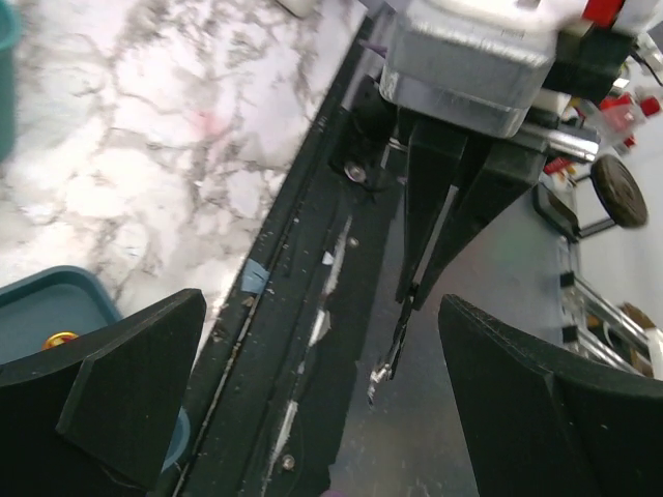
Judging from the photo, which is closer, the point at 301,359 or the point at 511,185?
the point at 511,185

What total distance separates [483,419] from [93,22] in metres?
0.471

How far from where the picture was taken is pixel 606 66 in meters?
0.100

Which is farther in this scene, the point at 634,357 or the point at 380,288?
the point at 634,357

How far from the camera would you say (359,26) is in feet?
2.156

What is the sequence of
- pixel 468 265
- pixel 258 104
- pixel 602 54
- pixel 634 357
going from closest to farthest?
pixel 602 54
pixel 258 104
pixel 468 265
pixel 634 357

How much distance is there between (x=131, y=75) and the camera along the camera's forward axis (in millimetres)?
388

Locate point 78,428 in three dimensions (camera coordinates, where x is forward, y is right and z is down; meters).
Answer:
(0.078, -0.050, 0.034)

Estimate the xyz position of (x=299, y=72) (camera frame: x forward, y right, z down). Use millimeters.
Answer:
(532, -45, -238)

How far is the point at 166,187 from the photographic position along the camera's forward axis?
0.370 m

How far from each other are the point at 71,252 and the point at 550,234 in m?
0.789

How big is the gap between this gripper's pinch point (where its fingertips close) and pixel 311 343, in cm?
26.1

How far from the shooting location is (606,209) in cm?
151.0

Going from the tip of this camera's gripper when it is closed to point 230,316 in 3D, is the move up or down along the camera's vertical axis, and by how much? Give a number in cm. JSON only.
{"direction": "down", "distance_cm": 3.8}

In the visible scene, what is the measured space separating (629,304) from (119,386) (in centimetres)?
255.2

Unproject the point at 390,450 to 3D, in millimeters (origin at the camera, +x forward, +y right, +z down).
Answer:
(408, 56, 200)

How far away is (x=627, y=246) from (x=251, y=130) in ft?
7.809

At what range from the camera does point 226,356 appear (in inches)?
13.87

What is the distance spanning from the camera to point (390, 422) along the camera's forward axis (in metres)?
0.420

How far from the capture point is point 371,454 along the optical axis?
0.394 m

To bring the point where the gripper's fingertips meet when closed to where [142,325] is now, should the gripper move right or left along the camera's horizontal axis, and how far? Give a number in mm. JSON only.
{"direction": "left", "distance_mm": 44}

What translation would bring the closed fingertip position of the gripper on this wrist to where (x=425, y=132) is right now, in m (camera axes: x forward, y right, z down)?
(0.010, 0.042, -0.067)

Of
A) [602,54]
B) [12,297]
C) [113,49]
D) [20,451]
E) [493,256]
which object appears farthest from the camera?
[493,256]

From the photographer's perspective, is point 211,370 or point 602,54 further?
point 211,370

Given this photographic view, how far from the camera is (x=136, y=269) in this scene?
330mm

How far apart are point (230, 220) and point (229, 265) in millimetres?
47

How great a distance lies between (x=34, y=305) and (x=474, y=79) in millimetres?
313
